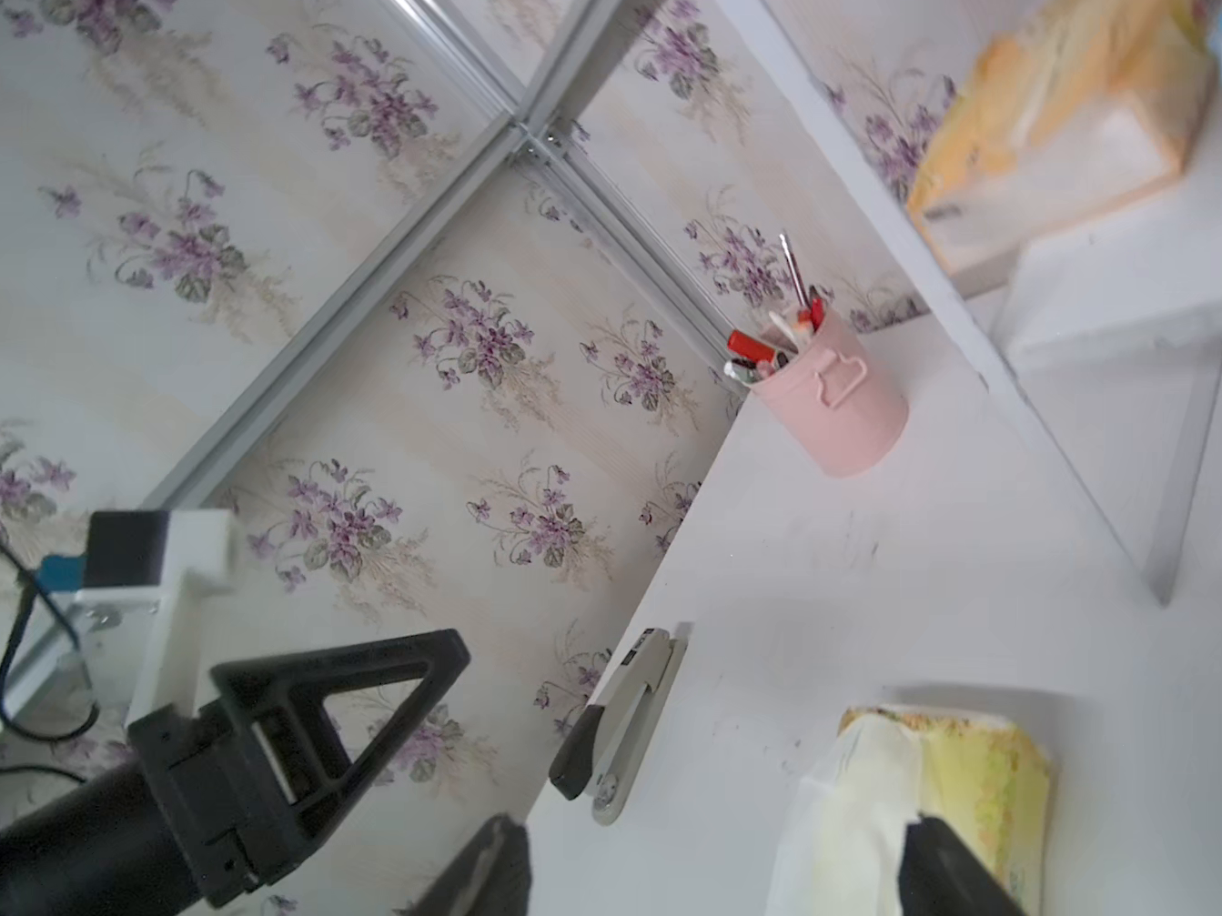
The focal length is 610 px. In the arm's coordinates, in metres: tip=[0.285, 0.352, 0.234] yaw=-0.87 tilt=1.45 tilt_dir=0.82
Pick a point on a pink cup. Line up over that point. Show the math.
Pink cup: pixel (833, 398)
Spot straight below the gripper: below the image
Gap right in the image ≈ -0.019 m
Gap up in the image ≈ 0.395 m
Image right, in the arm's axes = (cos(yaw), sin(yaw)) = (cos(-0.87), sin(-0.87)) = (0.645, -0.764)
Image up, in the arm's axes = (-sin(yaw), cos(yaw)) = (0.764, 0.645)
Move = gap right · image right + gap up · image up = -0.019 · (0.645, -0.764) + 0.395 · (0.764, 0.645) = (0.290, 0.269) m
Goal = tip + move = (0.285, 0.352) + (0.290, 0.269) = (0.575, 0.621) m
Distance to move = √(0.290² + 0.269²) = 0.396 m
Already lined up (within 0.02 m)? 0.396 ≥ 0.02, so no
